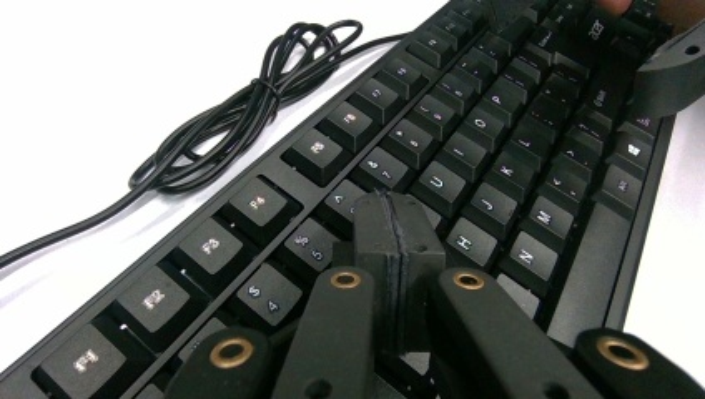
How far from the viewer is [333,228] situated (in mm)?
116

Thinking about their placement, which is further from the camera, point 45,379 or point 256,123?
point 256,123

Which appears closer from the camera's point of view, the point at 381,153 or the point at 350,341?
the point at 350,341

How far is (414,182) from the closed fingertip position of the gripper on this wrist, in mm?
23

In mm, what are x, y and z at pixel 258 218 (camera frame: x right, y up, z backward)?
(-28, -6, -109)

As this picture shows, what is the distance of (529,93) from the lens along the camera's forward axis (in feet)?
0.54

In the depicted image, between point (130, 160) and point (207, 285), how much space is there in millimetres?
72

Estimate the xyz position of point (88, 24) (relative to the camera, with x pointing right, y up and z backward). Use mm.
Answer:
(-129, 86, -176)

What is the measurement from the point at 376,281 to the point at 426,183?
60mm

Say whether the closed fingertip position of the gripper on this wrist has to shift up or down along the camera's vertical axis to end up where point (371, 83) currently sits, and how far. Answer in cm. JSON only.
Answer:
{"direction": "up", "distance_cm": 5.5}

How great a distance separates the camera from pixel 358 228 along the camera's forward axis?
0.279ft

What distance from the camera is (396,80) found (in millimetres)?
152

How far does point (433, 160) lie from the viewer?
133mm

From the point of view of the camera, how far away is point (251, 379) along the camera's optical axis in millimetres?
50

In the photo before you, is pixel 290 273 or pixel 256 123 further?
pixel 256 123

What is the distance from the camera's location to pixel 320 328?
5.7 centimetres

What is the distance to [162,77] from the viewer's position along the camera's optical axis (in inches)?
6.46

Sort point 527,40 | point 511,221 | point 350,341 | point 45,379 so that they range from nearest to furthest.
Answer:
point 350,341
point 45,379
point 511,221
point 527,40

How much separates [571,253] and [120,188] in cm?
16.3

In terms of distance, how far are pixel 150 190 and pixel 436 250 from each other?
0.10m

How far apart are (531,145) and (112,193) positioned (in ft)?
0.53

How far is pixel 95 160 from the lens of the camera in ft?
0.45

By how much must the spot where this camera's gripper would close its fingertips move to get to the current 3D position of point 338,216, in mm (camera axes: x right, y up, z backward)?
(-14, 2, -1)

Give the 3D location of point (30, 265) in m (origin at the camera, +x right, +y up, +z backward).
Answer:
(-0.103, -0.021, -0.114)

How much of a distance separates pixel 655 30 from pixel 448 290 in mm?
251

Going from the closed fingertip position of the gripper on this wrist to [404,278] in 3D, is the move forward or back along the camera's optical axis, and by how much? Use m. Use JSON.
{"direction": "back", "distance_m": 0.038}

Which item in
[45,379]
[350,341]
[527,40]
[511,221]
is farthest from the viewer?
[527,40]
